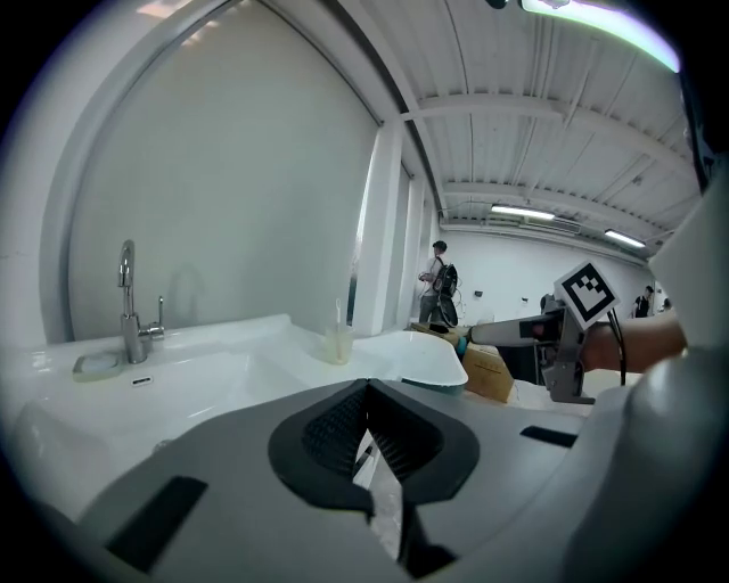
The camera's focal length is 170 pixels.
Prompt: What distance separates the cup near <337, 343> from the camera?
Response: The cup near <337, 343> sits about 434 mm away.

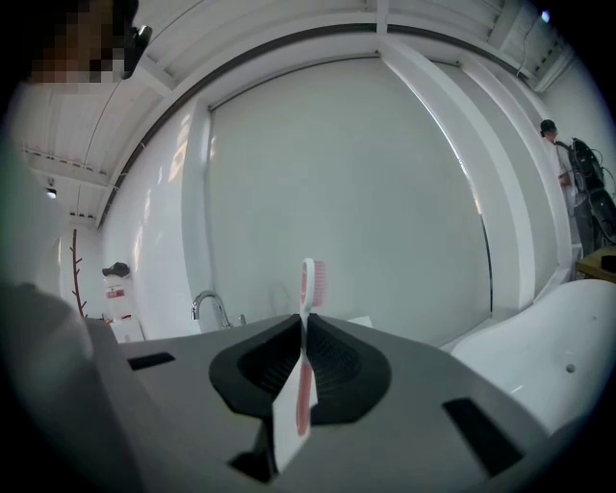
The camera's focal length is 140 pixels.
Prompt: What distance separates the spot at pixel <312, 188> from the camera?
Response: The spot at pixel <312, 188> sits about 671 mm away.

